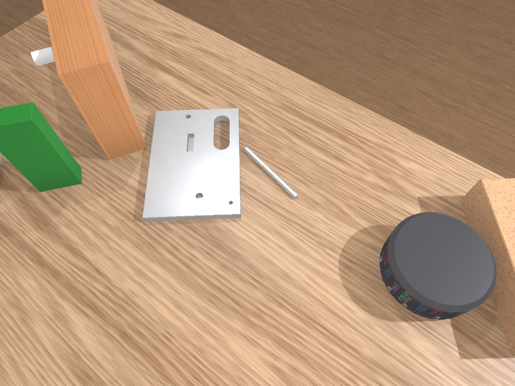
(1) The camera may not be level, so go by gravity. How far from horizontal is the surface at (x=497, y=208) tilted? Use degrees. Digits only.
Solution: 0
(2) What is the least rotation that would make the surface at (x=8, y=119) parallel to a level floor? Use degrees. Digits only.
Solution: 1
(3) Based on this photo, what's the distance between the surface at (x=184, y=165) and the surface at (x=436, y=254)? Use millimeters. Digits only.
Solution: 244
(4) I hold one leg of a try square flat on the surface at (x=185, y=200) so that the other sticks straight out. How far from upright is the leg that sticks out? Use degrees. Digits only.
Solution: 0
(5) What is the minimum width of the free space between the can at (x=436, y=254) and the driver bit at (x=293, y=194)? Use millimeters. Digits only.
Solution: 91
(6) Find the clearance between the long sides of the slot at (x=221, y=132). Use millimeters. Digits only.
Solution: 17
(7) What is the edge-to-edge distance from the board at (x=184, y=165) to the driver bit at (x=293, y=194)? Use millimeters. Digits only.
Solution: 4
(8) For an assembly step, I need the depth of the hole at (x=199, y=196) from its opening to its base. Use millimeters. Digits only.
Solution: 5
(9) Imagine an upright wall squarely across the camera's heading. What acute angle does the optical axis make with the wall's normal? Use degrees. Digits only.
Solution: 60
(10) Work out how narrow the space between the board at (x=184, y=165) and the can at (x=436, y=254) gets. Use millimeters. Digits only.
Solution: 131
